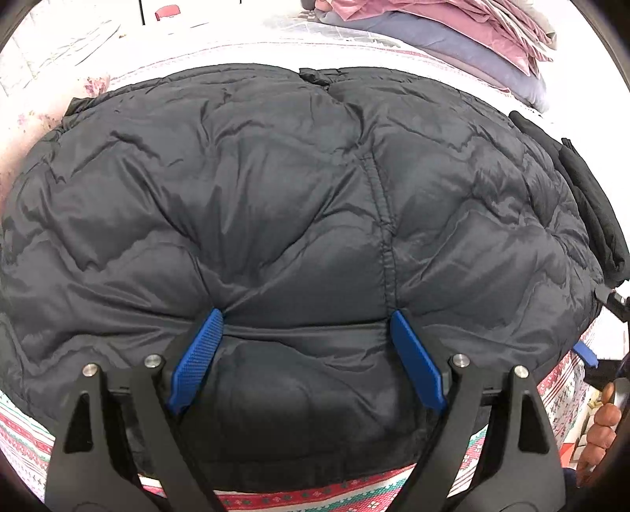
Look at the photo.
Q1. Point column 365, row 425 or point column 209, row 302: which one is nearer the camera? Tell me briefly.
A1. The closer one is point column 365, row 425.

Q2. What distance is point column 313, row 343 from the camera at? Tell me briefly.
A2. Maybe 10.6 cm.

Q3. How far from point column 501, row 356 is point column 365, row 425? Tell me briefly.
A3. I'd say 8.6 cm.

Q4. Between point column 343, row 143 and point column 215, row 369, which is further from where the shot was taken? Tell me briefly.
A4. I'd go with point column 343, row 143.

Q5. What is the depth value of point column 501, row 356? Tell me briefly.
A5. Somewhere near 9.2 cm.

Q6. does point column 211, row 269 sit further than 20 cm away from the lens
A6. no

